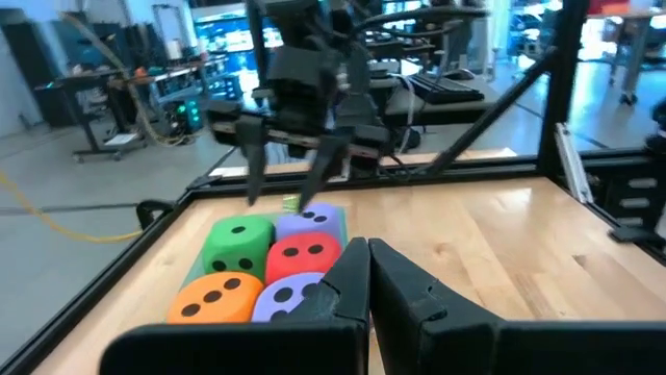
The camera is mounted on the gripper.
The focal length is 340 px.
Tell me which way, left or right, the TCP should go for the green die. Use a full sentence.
To grasp the green die, the jaws have to slide left.

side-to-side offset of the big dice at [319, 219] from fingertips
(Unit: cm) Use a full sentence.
The left-right offset of the big dice at [319, 219] with respect to the end effector is 3.1 centimetres left.

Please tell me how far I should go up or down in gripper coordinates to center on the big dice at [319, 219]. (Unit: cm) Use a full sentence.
The up/down offset of the big dice at [319, 219] from the tool axis, in the end effector's frame, is 12.4 centimetres down.

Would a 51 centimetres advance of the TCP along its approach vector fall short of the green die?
no

